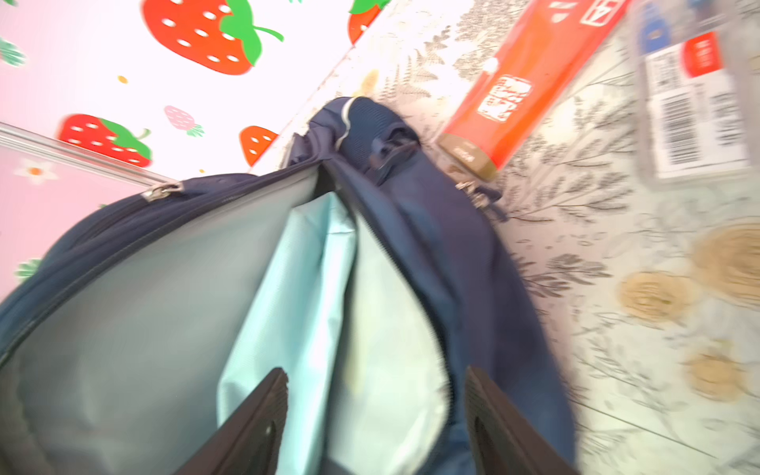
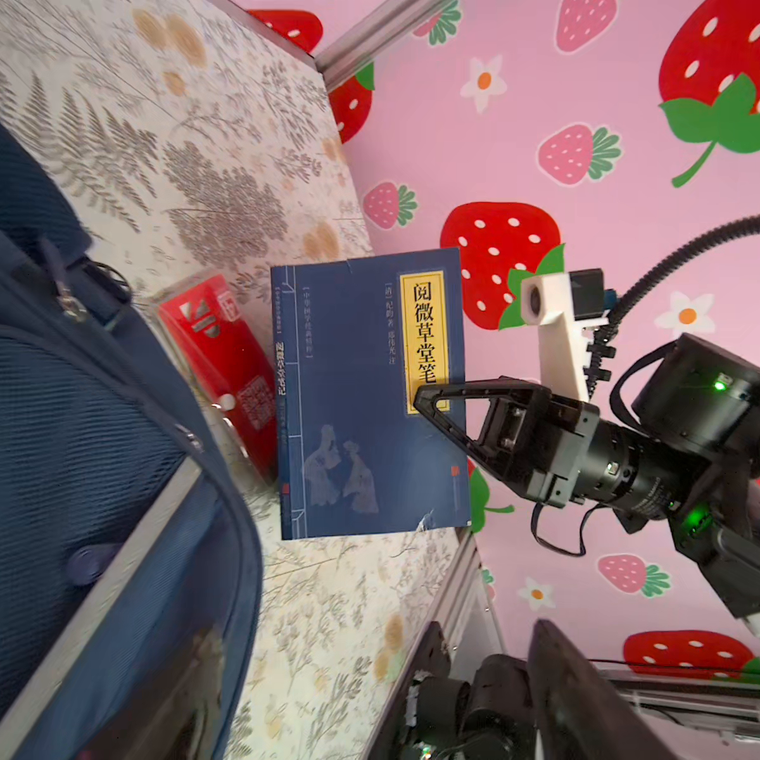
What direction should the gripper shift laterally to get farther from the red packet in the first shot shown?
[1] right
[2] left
2
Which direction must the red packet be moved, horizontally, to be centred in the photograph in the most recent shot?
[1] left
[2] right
2
